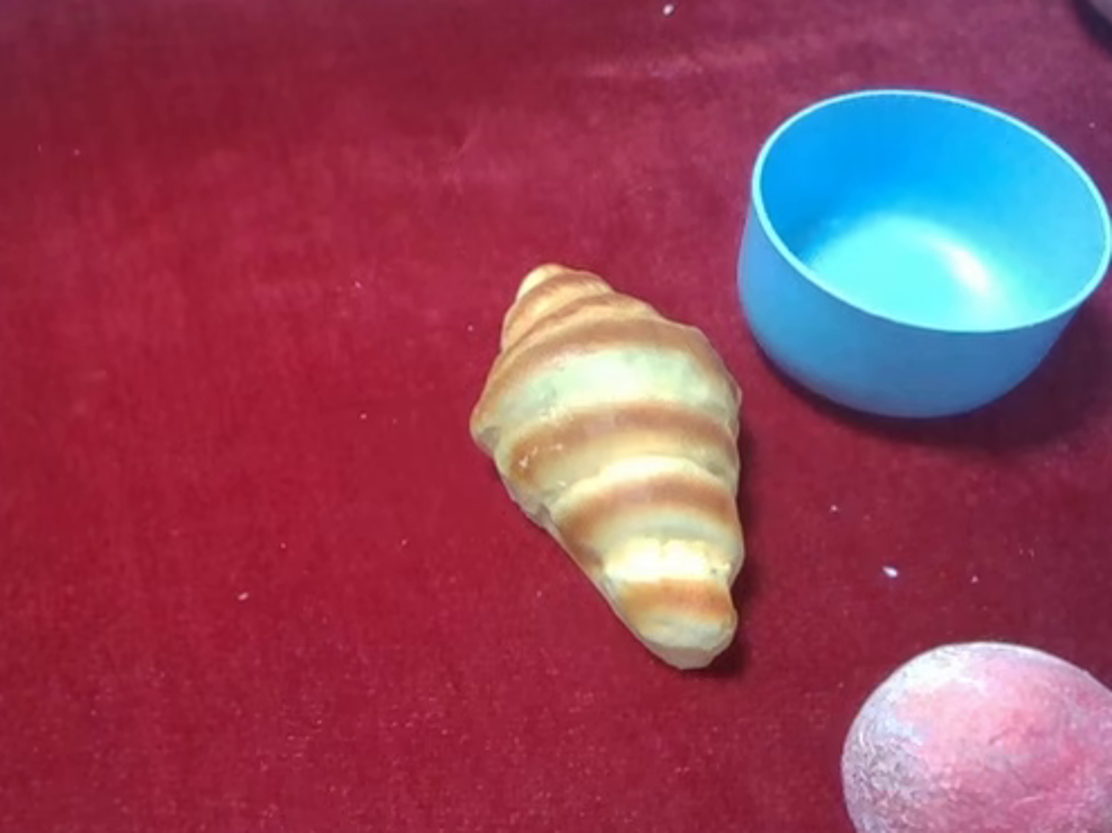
How far should the jaws open to grab the straight striped croissant?
7.1 centimetres

Now find how far the peach at (982, 777) is from the straight striped croissant at (616, 447).
12.9 centimetres

whats closer to the camera the straight striped croissant or the blue bowl
the straight striped croissant

